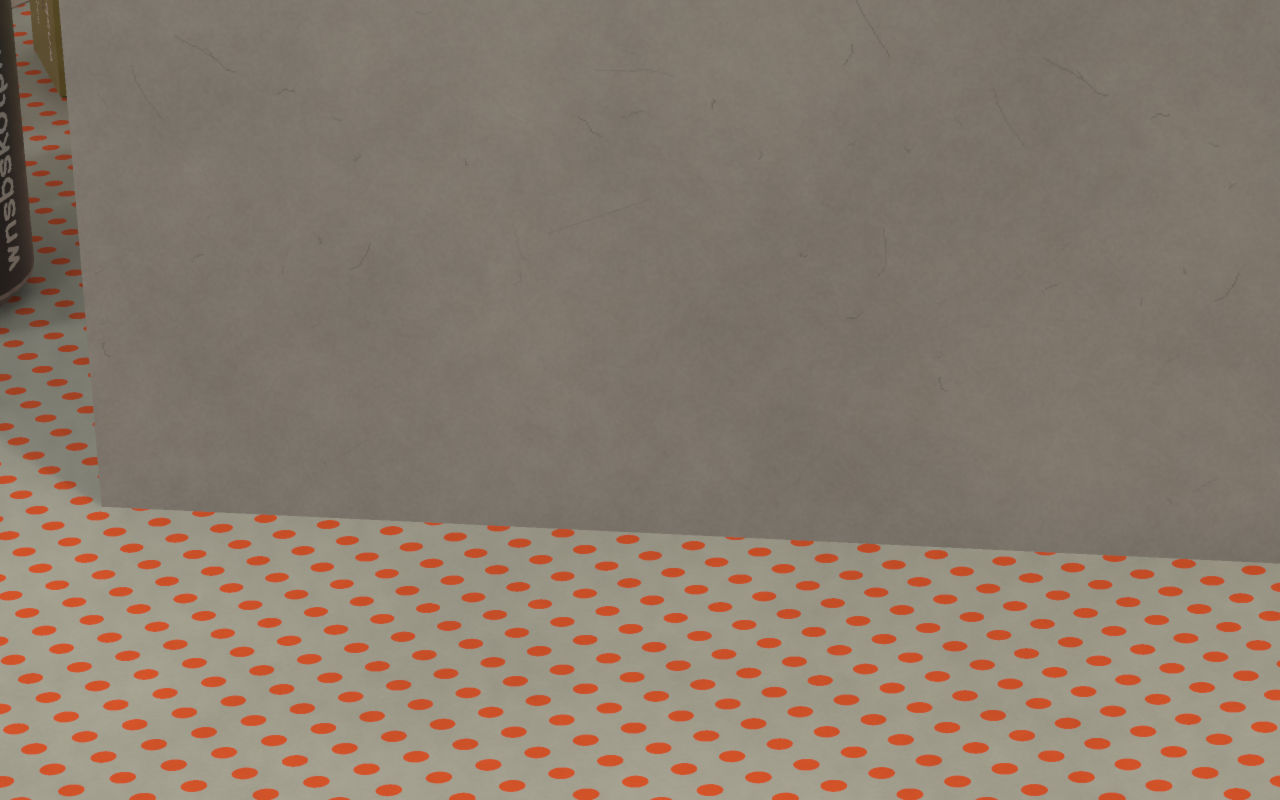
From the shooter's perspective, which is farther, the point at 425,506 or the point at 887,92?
the point at 425,506

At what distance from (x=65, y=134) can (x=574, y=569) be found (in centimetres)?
28.4

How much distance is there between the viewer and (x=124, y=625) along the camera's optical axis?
2.292 feet

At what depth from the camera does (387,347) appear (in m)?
0.725

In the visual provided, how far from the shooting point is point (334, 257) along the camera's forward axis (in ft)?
2.365

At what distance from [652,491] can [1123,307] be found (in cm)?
8.9

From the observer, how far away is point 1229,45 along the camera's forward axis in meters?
0.676

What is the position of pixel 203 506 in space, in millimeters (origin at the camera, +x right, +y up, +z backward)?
(-78, -19, -743)

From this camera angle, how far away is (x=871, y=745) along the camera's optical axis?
0.647m

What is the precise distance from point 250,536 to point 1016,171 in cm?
15.0

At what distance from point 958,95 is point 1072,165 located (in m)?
0.022

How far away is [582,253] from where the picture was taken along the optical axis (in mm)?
711

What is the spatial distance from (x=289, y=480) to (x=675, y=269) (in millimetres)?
82

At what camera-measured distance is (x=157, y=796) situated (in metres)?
0.639

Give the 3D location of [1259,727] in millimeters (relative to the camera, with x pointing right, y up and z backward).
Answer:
(96, -51, -649)

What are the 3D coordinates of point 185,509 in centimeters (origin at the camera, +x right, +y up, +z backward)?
(-8.1, -2.0, -74.4)

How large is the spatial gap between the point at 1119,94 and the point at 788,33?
0.055 meters

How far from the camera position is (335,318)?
2.378ft

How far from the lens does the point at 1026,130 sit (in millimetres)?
688
